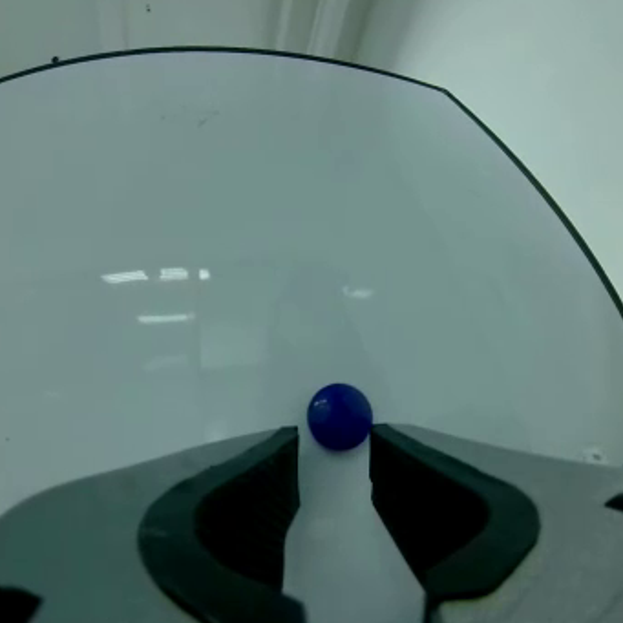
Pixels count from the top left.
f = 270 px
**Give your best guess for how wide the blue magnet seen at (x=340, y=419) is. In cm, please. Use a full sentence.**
The span of the blue magnet seen at (x=340, y=419) from edge to edge is 2.8 cm.

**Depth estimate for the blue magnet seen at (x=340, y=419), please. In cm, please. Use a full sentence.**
The camera is separated from the blue magnet seen at (x=340, y=419) by 11.2 cm.

